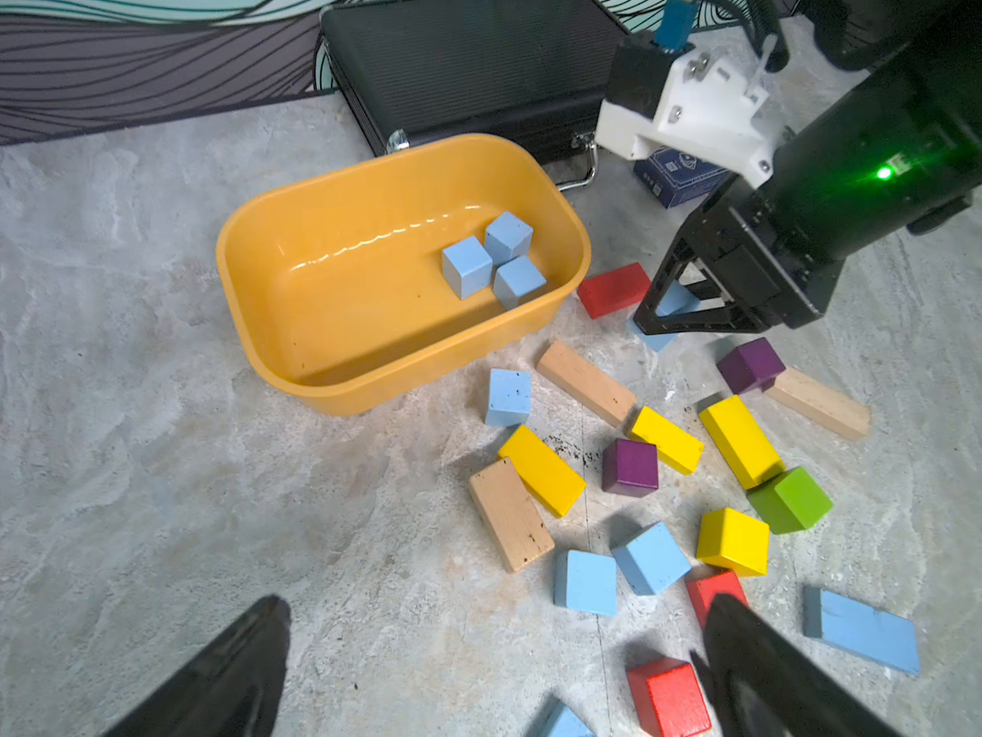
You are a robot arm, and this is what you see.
<question>Suppose the photo is turned upside down. Does the blue block at (854, 626) end up nearer the top than the blue cube at (464, 258)?</question>
<answer>yes</answer>
<question>In a left-to-right scan of the image, is the blue block at (854, 626) met before or after the midpoint?</question>
<answer>after</answer>
<question>If the photo were cut along a vertical line running between the blue cube at (464, 258) and the blue block at (854, 626), which piece would hold the blue cube at (464, 258), the left or right one?</question>
<answer>left</answer>
